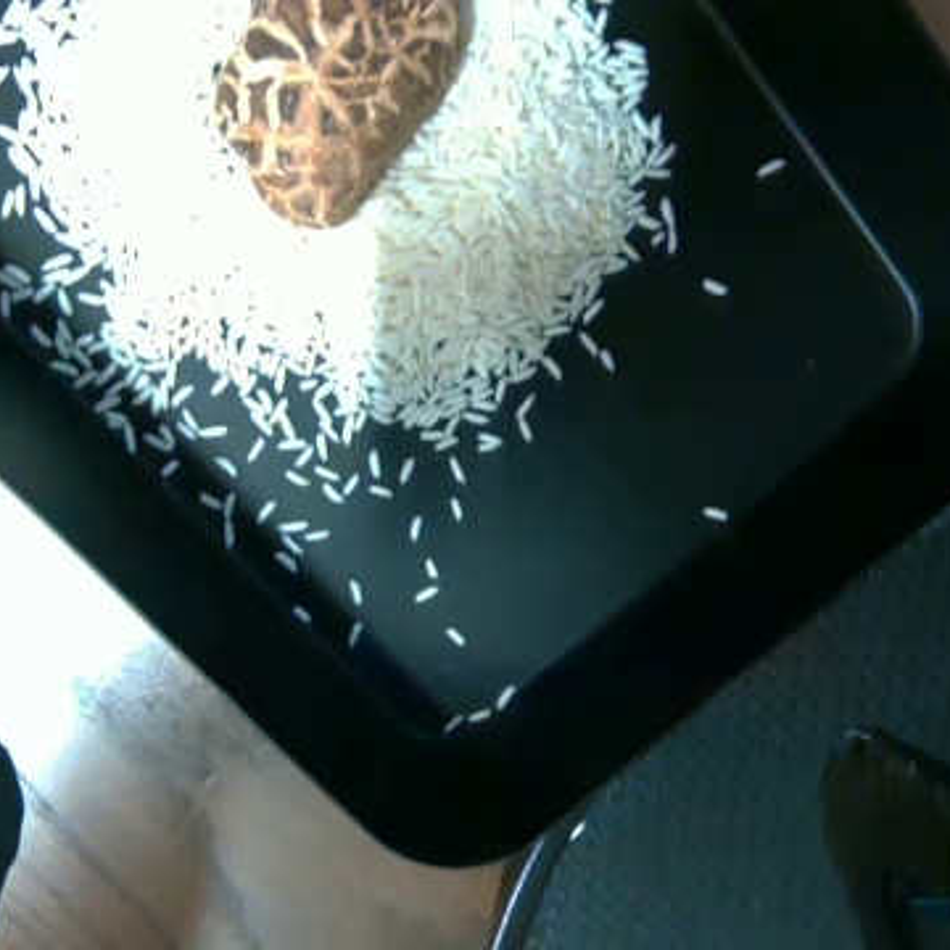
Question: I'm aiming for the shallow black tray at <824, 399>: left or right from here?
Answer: right

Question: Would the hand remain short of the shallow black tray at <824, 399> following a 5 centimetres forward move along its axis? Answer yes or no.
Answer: yes

